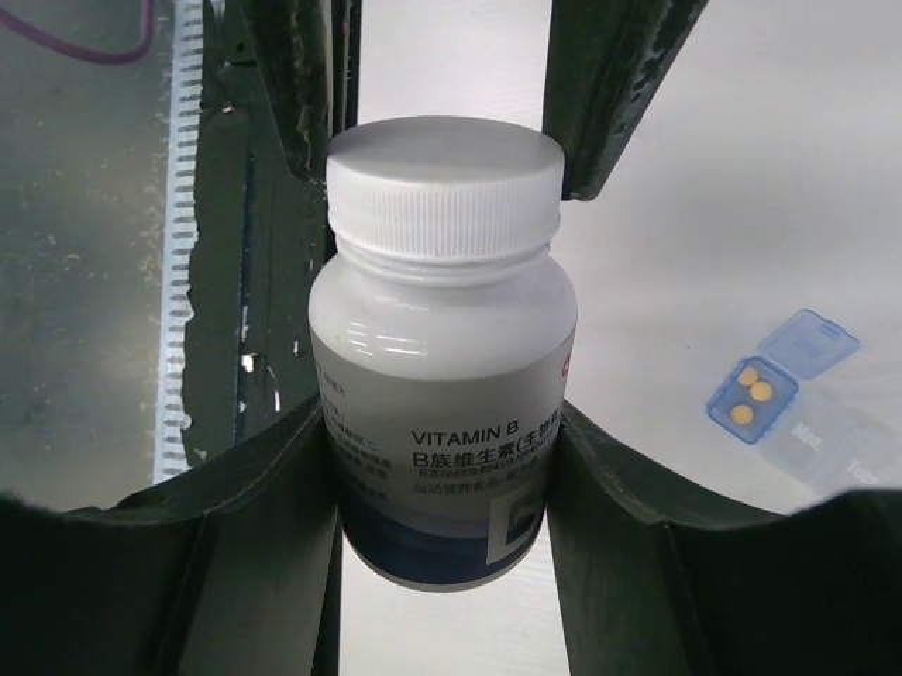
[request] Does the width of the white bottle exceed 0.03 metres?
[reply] yes
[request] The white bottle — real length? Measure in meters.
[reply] 0.093 metres
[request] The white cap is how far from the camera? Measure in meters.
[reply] 0.076 metres
